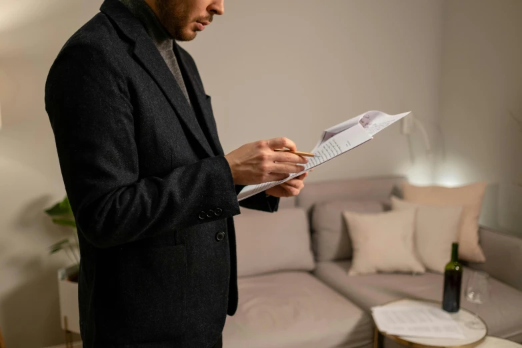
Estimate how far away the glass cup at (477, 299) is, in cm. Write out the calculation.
Edges: (476, 271), (476, 328)
Real span ≈ 25.3 cm
Span in the image = 328 − 271 = 57 px
Focal length ≈ 420 px
Depth = focal length × real span / span in the image = 420 × 25.3 / 57 = 186.4 cm
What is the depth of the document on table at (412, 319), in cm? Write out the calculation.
Edges: (373, 319), (457, 322)
Real span ≈ 35.0 cm
Span in the image = √((457 − 373)² + (322 − 319)²) = 84 px
Depth = focal length × real span / span in the image = 420 × 35.0 / 84 = 175.0 cm
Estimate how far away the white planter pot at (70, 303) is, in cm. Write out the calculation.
Edges: (70, 265), (72, 332)
Real span ≈ 32.8 cm
Span in the image = √((72 − 70)² + (332 − 265)²) = 67 px
Depth = focal length × real span / span in the image = 420 × 32.8 / 67 = 205.6 cm
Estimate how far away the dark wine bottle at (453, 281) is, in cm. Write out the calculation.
Edges: (455, 242), (451, 312)
Real span ≈ 30.1 cm
Span in the image = √((455 − 451)² + (312 − 242)²) = 70 px
Depth = focal length × real span / span in the image = 420 × 30.1 / 70 = 180.6 cm
